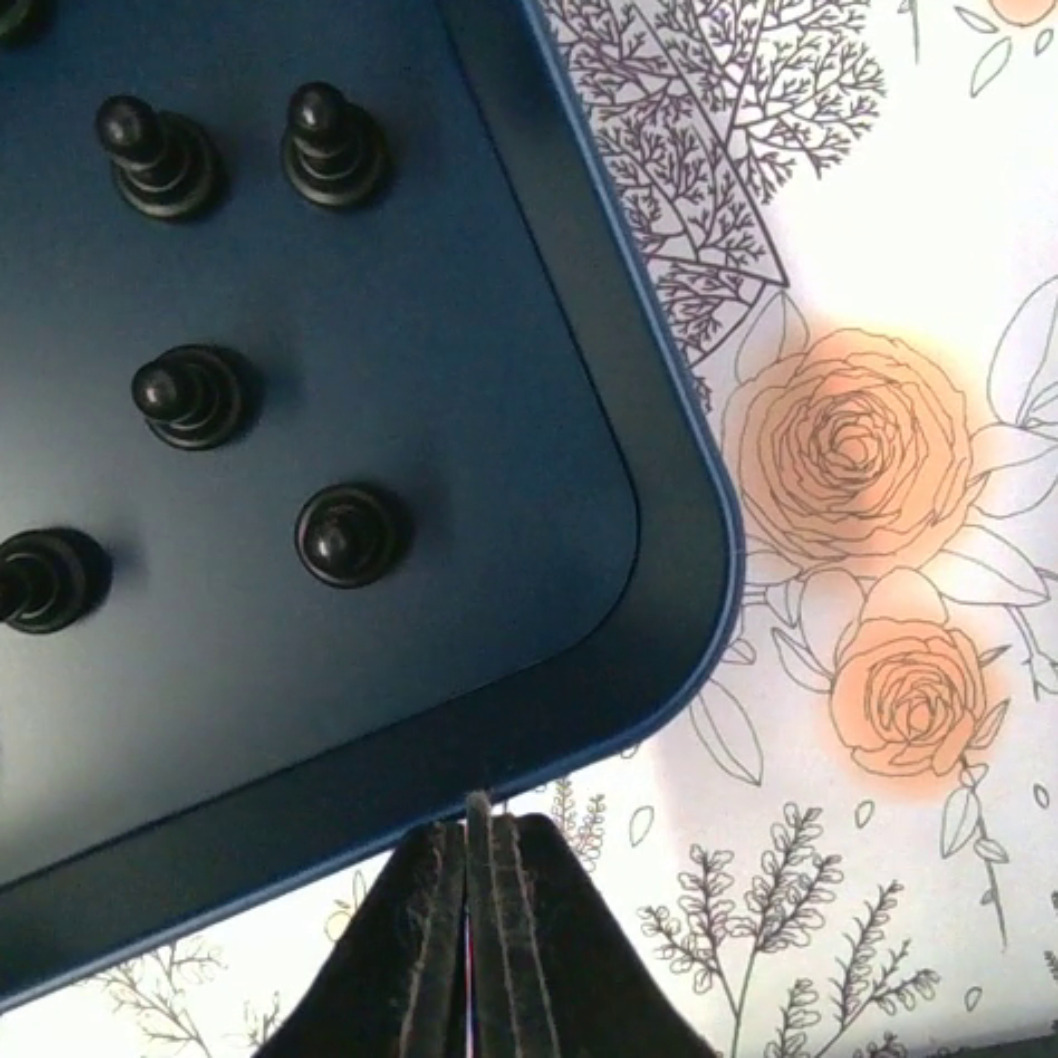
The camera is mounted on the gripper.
What's the depth to the black pawn at [335, 159], in centimeters? A rough figure will do.
Depth: 14 cm.
check: width of the black pawn at [335, 159] < 3 cm?
yep
